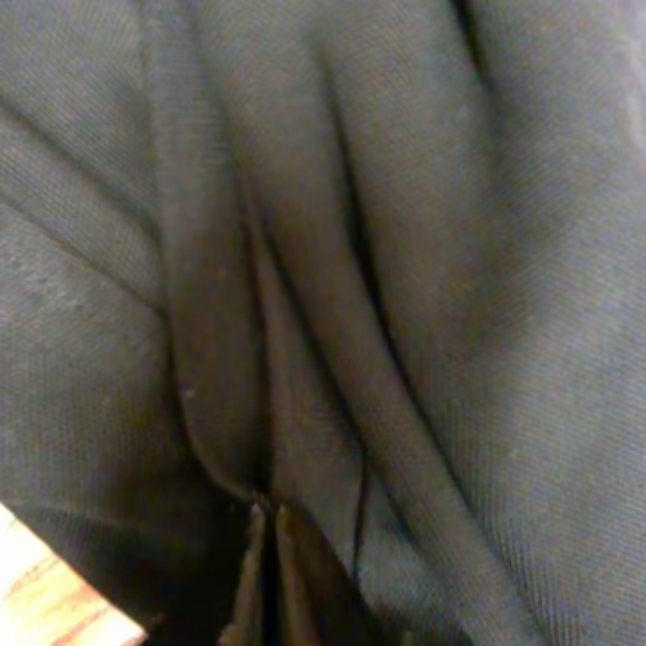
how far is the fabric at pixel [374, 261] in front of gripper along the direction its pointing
Around 1.9 centimeters to go.
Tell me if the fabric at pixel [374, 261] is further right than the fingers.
Yes
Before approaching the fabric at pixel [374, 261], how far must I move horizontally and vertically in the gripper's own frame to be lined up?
Shift 1.7 centimeters right and 4.0 centimeters up.
